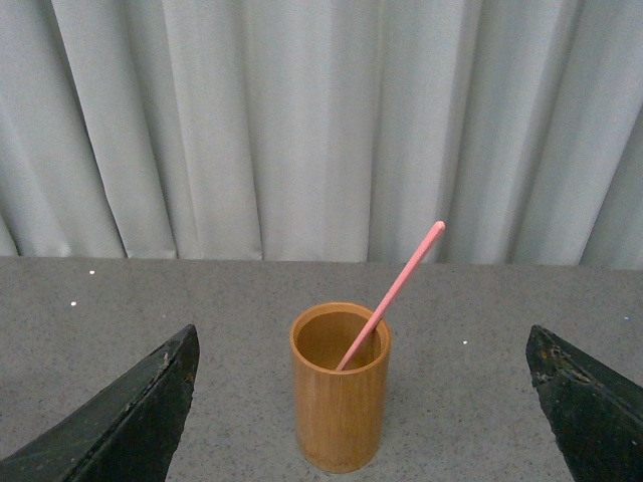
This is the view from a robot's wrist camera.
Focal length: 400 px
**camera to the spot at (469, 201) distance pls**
roughly 25 inches

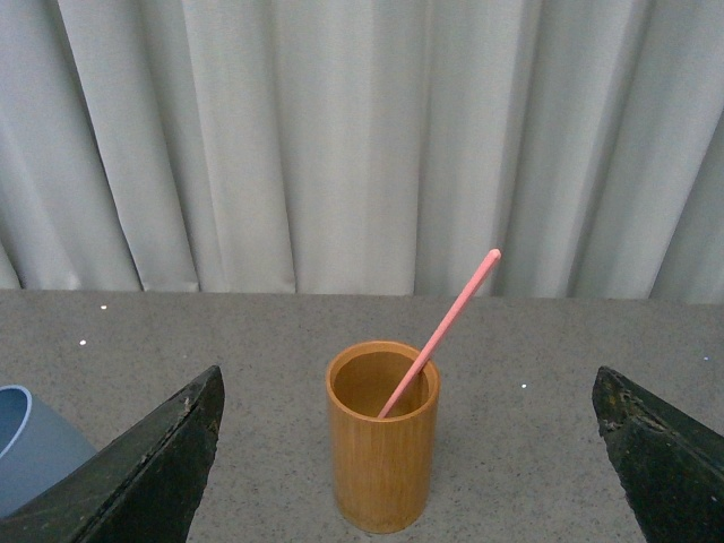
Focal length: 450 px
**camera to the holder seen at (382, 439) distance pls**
roughly 12 inches

